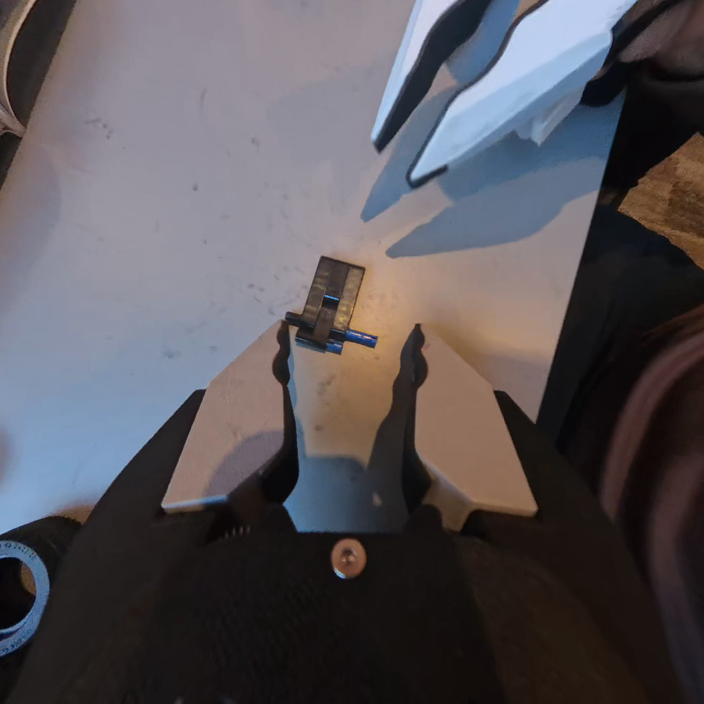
Do you think point column 166, row 154 or point column 644, row 197 is closer to the camera?
Point column 166, row 154.
What's the range from the camera to point column 198, row 136? A rough figure will do.
17 centimetres.
Which is closer to where the photo was taken from, point column 117, row 20 or point column 208, row 337?
Point column 208, row 337.
is point column 444, row 261 further away than 20 centimetres from cam
(yes/no)
No.
Camera distance of point column 409, row 214? A rough figure will do.
16 centimetres.
What is the direct line distance between point column 198, row 136 and point column 644, row 197? A rough figure will do.
126 centimetres.
